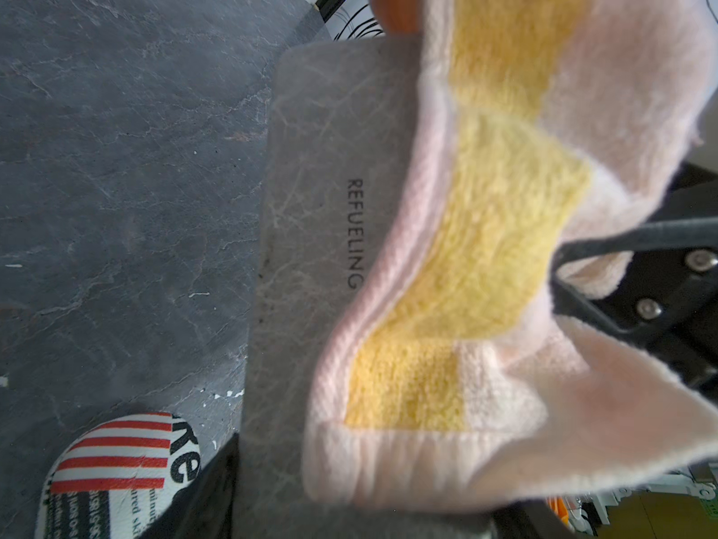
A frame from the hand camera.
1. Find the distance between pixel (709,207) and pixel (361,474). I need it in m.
0.122 metres
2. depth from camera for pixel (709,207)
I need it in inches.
3.6 inches
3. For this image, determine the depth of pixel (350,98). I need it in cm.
9.0 centimetres
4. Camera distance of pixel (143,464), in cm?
13.8 centimetres
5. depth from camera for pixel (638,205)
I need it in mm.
60 millimetres
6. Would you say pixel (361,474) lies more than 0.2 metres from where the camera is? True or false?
false
